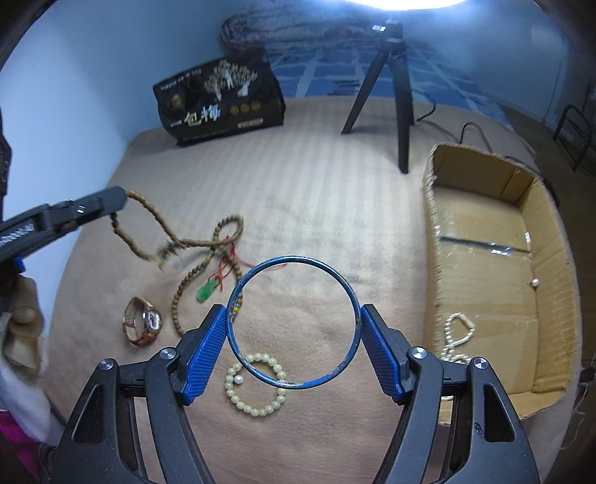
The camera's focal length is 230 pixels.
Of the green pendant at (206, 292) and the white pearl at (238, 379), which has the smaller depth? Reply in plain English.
Between the green pendant at (206, 292) and the white pearl at (238, 379), the one closer to the camera is the white pearl.
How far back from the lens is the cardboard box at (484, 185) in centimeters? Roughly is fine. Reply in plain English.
In this image, the depth of the cardboard box at (484, 185) is roughly 21 cm.
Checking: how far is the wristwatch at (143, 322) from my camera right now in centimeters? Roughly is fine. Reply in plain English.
The camera is separated from the wristwatch at (143, 322) by 21 cm.
